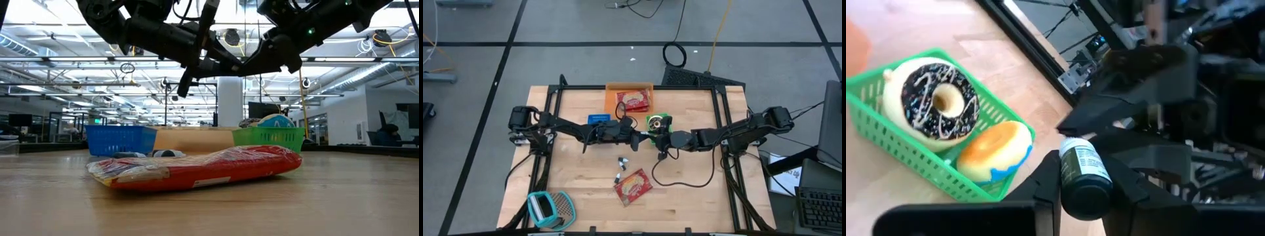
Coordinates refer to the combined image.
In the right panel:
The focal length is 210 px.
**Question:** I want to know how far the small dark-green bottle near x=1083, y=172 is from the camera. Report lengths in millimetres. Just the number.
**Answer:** 76

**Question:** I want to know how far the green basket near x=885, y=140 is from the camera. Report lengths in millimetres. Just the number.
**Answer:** 179

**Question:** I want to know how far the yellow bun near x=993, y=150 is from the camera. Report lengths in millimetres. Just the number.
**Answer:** 200

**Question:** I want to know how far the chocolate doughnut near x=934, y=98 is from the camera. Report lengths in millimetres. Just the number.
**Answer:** 181

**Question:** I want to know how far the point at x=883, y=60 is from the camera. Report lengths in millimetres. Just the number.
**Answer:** 247

